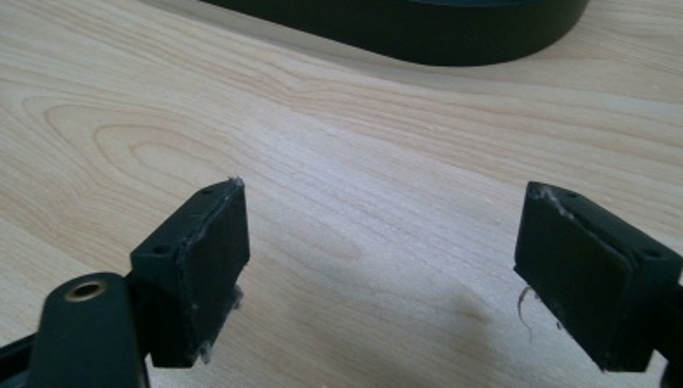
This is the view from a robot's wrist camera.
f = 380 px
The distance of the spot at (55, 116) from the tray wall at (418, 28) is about 16 centimeters.
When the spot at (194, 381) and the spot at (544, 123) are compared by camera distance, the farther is the spot at (544, 123).
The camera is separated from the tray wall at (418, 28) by 16 centimeters.
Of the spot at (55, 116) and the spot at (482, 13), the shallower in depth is the spot at (482, 13).
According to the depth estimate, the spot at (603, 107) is 15 centimeters from the camera.
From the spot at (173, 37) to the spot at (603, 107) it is 20 centimeters.
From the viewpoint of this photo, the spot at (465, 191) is 14 centimeters away.
